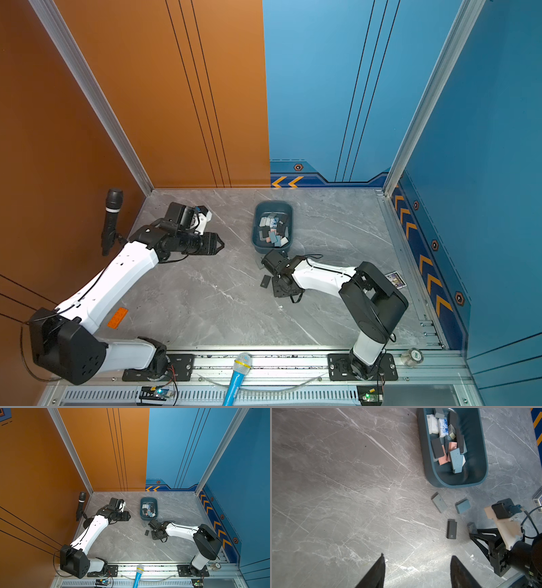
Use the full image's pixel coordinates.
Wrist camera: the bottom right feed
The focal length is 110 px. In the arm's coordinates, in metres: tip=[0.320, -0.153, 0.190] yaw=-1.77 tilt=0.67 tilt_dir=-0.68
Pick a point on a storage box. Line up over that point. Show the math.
Storage box: at (476, 439)
Going straight down, the gripper lands at: (392, 530)
Error right in the picture ~ 0.212 m
Error up in the picture ~ 0.224 m
Picture right, in the arm's axes = (cos(yaw), sin(yaw)) = (cos(-1.77), sin(-1.77)) = (-0.198, -0.980)
Picture up, in the arm's axes = (-sin(yaw), cos(yaw)) = (0.980, -0.198)
Move = error right * picture right + error up * picture up = 0.212 * (-0.198, -0.980) + 0.224 * (0.980, -0.198) = (0.178, -0.252) m
New position = tip + move = (0.320, -0.153) + (0.178, -0.252) = (0.498, -0.405) m
Length of the move = sqrt(0.178**2 + (-0.252)**2) = 0.309 m
Lined up already (within 0.02 m)? 0.309 >= 0.02, so no
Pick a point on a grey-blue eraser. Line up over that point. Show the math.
Grey-blue eraser: at (438, 502)
Going straight down, the gripper lands at: (392, 530)
Error right in the picture ~ 0.118 m
Error up in the picture ~ 0.064 m
Picture right, in the arm's axes = (cos(yaw), sin(yaw)) = (cos(-1.77), sin(-1.77)) = (-0.198, -0.980)
Picture up, in the arm's axes = (-sin(yaw), cos(yaw)) = (0.980, -0.198)
Move = error right * picture right + error up * picture up = 0.118 * (-0.198, -0.980) + 0.064 * (0.980, -0.198) = (0.039, -0.128) m
New position = tip + move = (0.320, -0.153) + (0.039, -0.128) = (0.359, -0.281) m
Length of the move = sqrt(0.039**2 + (-0.128)**2) = 0.134 m
Lined up already (within 0.02 m)? 0.134 >= 0.02, so no
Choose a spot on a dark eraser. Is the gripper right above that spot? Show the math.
Dark eraser: at (451, 530)
Going straight down, the gripper lands at: (392, 530)
Error right in the picture ~ 0.157 m
Error up in the picture ~ -0.005 m
Picture right, in the arm's axes = (cos(yaw), sin(yaw)) = (cos(-1.77), sin(-1.77)) = (-0.198, -0.980)
Picture up, in the arm's axes = (-sin(yaw), cos(yaw)) = (0.980, -0.198)
Move = error right * picture right + error up * picture up = 0.157 * (-0.198, -0.980) + (-0.005) * (0.980, -0.198) = (-0.036, -0.153) m
New position = tip + move = (0.320, -0.153) + (-0.036, -0.153) = (0.284, -0.306) m
Length of the move = sqrt((-0.036)**2 + (-0.153)**2) = 0.157 m
Lined up (within 0.02 m)? 0.157 >= 0.02, so no
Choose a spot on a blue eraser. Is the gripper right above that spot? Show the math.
Blue eraser: at (463, 506)
Going straight down, the gripper lands at: (392, 530)
Error right in the picture ~ 0.197 m
Error up in the picture ~ 0.056 m
Picture right, in the arm's axes = (cos(yaw), sin(yaw)) = (cos(-1.77), sin(-1.77)) = (-0.198, -0.980)
Picture up, in the arm's axes = (-sin(yaw), cos(yaw)) = (0.980, -0.198)
Move = error right * picture right + error up * picture up = 0.197 * (-0.198, -0.980) + 0.056 * (0.980, -0.198) = (0.016, -0.204) m
New position = tip + move = (0.320, -0.153) + (0.016, -0.204) = (0.336, -0.357) m
Length of the move = sqrt(0.016**2 + (-0.204)**2) = 0.205 m
Lined up (within 0.02 m)? 0.205 >= 0.02, so no
